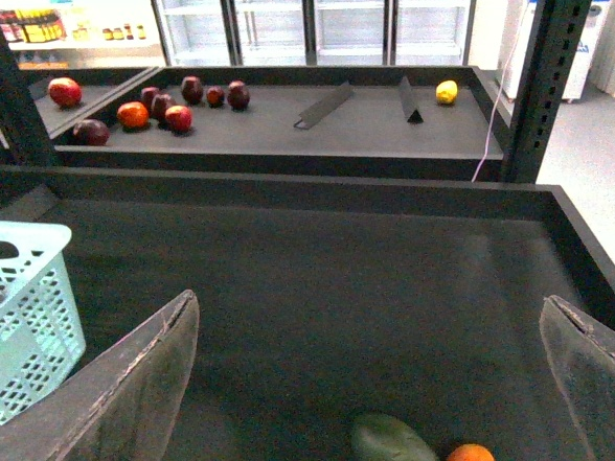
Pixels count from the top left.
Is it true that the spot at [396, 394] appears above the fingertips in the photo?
no
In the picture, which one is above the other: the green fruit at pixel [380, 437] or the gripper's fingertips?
the gripper's fingertips
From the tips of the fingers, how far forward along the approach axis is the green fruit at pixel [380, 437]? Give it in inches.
7.3 in
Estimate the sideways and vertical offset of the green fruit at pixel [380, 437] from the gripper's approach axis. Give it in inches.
1.6 in to the right, 13.8 in down
